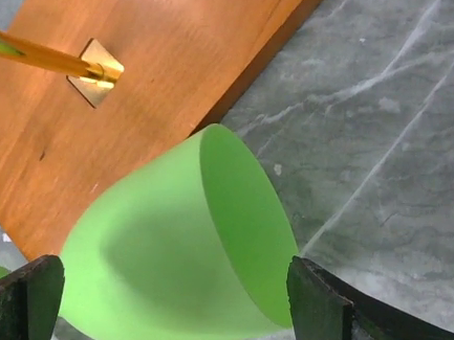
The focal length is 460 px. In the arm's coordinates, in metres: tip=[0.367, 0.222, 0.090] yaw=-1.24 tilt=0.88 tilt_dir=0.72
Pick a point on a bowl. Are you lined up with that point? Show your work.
Bowl: at (180, 253)
Going straight down, the gripper lands at: (174, 267)
Error right in the image ≈ 0.004 m
Error up in the image ≈ 0.005 m
Image right, in the arm's axes = (cos(yaw), sin(yaw)) = (cos(-1.24), sin(-1.24)) = (0.325, -0.946)
Image up, in the arm's axes = (-sin(yaw), cos(yaw)) = (0.946, 0.325)
Move = error right × image right + error up × image up = 0.004 × (0.325, -0.946) + 0.005 × (0.946, 0.325) = (0.006, -0.002) m
Target = tip + move = (0.367, 0.222) + (0.006, -0.002) = (0.373, 0.220) m
Length of the move = √(0.006² + (-0.002)²) = 0.006 m
Lined up (within 0.02 m)? 0.006 < 0.02, so yes
